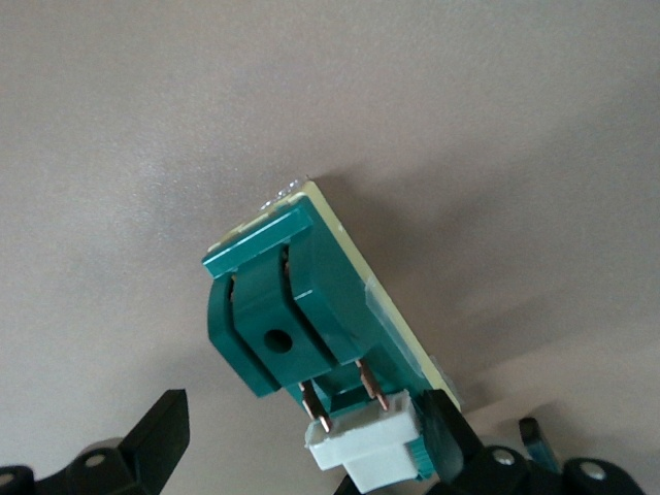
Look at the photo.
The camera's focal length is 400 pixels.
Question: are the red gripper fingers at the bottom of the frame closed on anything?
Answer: fingers are black, not red

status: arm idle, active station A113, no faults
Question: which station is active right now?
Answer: The active station is A113.

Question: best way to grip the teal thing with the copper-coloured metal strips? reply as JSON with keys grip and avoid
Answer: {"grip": "hold the solid sides of the teal body", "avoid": "pressing on or bending the exposed metal strips"}

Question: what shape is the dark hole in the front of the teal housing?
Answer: The hole is round.

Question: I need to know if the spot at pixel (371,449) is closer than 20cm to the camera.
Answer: yes

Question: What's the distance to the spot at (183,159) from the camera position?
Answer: 14.8cm

